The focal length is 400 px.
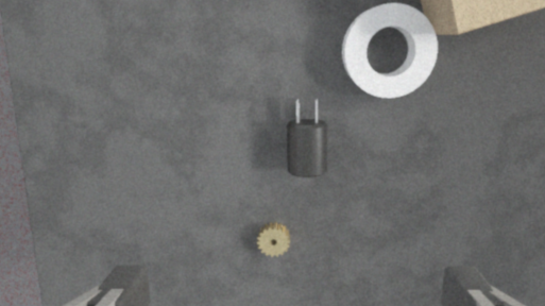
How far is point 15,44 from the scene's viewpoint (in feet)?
0.949

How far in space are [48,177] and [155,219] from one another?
85mm

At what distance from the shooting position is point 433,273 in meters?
0.320

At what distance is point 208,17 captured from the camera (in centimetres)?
27.5

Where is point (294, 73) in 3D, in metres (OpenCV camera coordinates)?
(0.016, -0.055, 0.282)

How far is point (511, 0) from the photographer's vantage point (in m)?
0.209

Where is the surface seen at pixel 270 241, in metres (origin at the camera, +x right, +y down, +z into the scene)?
(-0.001, 0.068, 0.312)

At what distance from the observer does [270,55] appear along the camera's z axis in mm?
279

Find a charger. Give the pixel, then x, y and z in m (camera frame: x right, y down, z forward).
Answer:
(307, 146), at (0.024, -0.005, 0.271)

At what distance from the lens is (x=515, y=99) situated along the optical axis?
0.906ft

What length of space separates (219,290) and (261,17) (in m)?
0.217

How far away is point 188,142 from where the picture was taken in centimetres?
30.2

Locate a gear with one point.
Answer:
(273,239)

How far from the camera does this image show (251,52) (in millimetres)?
280
